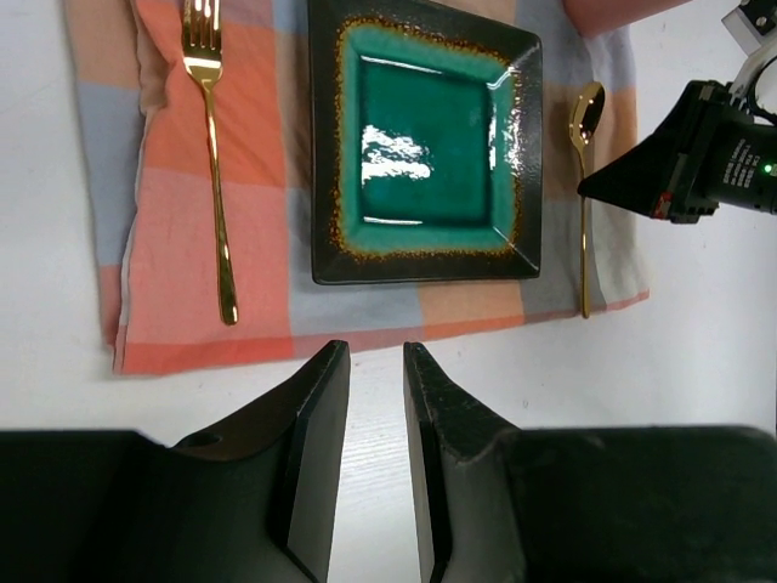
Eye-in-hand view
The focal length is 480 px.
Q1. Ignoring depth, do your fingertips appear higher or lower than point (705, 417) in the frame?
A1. higher

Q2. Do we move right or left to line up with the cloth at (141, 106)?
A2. left

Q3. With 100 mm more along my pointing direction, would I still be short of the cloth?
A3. yes

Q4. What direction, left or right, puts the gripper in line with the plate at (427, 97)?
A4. right

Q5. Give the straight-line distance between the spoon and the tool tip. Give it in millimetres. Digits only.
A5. 392

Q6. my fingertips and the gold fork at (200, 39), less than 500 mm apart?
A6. yes

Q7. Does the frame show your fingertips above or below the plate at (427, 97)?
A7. below

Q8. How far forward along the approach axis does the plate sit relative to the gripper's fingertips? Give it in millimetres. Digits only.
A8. 269

